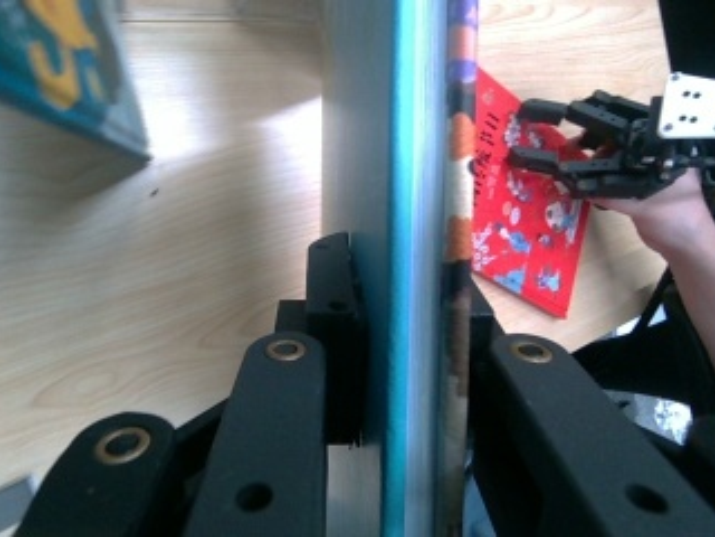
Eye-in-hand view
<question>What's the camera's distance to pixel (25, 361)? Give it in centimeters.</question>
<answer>around 26.0 cm</answer>
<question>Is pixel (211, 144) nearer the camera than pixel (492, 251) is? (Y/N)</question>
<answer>Y</answer>
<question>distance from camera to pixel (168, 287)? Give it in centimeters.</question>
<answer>around 30.3 cm</answer>
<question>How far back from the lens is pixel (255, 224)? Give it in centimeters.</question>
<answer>around 33.6 cm</answer>
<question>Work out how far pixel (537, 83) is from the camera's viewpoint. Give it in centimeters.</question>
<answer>around 50.5 cm</answer>
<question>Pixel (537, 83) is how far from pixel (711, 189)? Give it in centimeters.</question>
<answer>around 18.7 cm</answer>
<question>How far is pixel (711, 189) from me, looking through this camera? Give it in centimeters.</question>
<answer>around 41.3 cm</answer>
